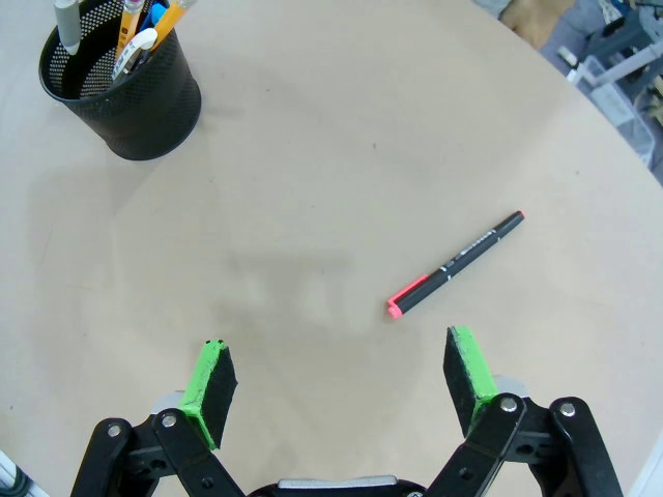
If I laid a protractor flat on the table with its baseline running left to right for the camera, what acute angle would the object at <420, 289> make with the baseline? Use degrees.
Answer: 34°.
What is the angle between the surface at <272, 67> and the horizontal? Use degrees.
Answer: 0°.
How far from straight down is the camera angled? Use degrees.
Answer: 10°.
